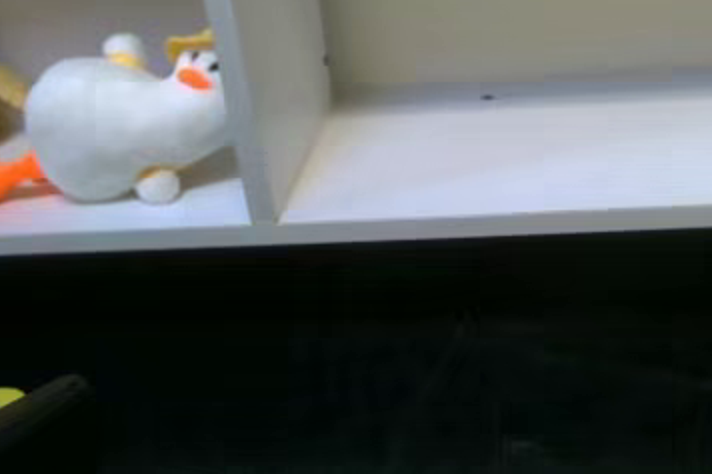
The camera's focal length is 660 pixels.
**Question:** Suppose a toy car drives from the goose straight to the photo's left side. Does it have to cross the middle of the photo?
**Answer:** no

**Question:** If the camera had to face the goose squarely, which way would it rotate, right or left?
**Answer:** left

